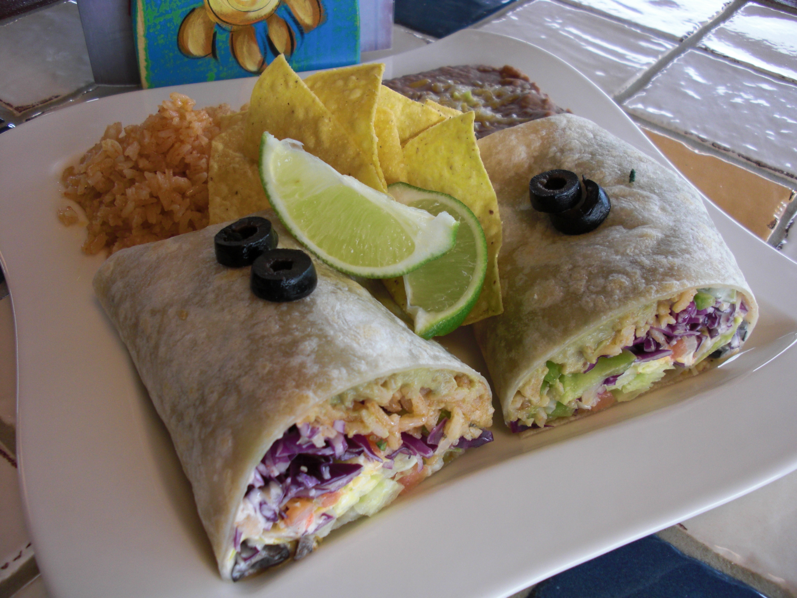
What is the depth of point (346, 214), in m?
0.238
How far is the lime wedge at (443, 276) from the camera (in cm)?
27.2
